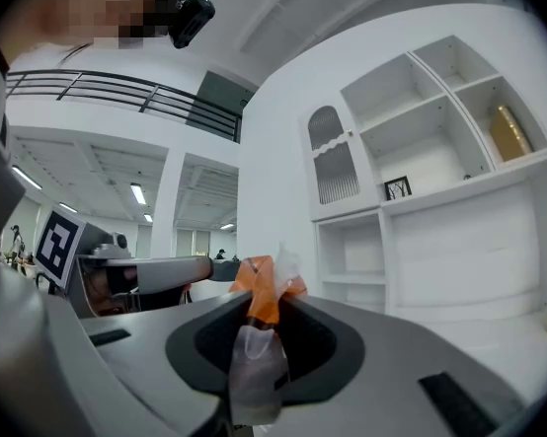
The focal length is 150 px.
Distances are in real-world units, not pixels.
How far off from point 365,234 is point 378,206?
0.279m

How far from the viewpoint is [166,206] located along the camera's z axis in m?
1.372

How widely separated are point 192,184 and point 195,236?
3870 mm

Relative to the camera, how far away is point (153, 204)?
3540mm

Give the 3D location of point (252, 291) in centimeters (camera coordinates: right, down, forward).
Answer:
(-1.6, 5.5, 10.5)

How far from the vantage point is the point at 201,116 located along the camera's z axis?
2193 mm

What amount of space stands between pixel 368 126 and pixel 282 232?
89.7cm

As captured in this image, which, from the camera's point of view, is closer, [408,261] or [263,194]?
[408,261]

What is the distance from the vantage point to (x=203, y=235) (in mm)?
5984

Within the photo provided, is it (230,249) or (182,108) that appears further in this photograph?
(230,249)

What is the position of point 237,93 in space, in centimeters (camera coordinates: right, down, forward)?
(-76.5, -266.1, 254.5)

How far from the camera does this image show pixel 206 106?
89.23 inches

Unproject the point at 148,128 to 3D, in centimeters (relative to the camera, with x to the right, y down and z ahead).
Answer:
(-157.5, -112.5, 136.5)

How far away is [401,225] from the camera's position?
1.825ft

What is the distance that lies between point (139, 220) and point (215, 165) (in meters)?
4.769

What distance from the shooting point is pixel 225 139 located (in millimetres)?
2099

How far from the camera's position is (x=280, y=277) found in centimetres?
10.8

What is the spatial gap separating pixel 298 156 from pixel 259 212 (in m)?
0.665

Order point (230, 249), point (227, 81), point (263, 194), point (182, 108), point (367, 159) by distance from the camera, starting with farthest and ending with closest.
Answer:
1. point (230, 249)
2. point (227, 81)
3. point (182, 108)
4. point (263, 194)
5. point (367, 159)

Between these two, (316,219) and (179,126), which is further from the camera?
(179,126)

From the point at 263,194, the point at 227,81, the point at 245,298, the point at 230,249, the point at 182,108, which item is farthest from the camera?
the point at 230,249

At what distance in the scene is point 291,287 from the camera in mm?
106

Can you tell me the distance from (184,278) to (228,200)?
3.563 metres
